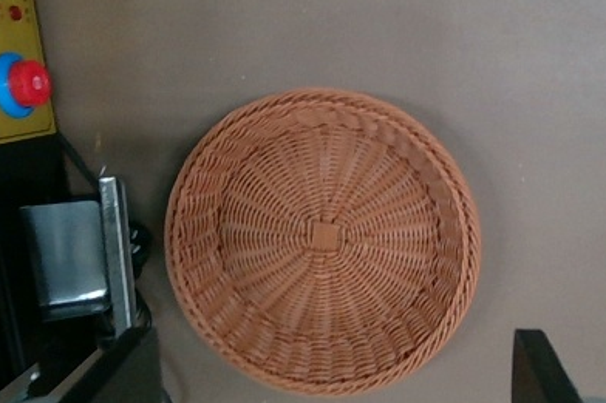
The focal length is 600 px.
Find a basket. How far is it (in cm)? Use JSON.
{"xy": [325, 240], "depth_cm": 58.8}
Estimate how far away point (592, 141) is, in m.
0.582
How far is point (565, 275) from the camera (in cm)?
60.1
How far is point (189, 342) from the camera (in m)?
0.627
